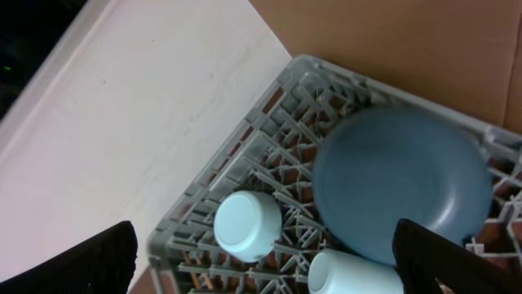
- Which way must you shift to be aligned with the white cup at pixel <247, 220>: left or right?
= left
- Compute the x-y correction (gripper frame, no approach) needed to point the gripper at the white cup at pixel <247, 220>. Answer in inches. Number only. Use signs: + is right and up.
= [-0.7, -7.9]
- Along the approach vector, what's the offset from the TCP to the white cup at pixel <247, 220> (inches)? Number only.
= 9.8
